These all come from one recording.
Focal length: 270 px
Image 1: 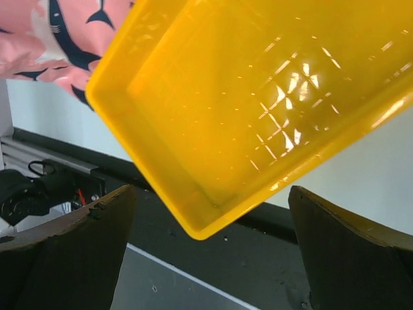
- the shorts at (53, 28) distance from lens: 38.5 cm
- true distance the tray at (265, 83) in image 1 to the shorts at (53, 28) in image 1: 31.2 cm
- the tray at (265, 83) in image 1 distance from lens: 30.2 cm
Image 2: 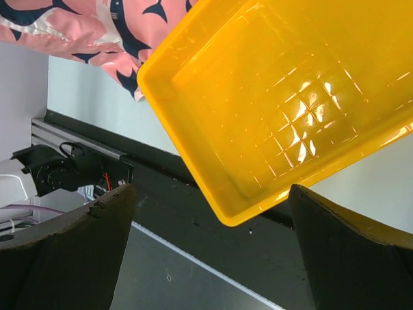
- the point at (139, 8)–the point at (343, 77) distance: 33.3 cm
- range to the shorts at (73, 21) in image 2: 37.2 cm
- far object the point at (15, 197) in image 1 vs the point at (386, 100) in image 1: The point at (15, 197) in image 1
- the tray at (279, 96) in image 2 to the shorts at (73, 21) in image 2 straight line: 29.7 cm
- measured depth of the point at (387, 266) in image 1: 6.4 cm
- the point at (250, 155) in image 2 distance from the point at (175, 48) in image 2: 17.5 cm
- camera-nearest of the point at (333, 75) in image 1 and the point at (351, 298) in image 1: The point at (351, 298) in image 1
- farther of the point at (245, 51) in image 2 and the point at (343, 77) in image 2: The point at (245, 51) in image 2
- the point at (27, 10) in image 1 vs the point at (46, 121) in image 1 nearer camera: The point at (27, 10) in image 1
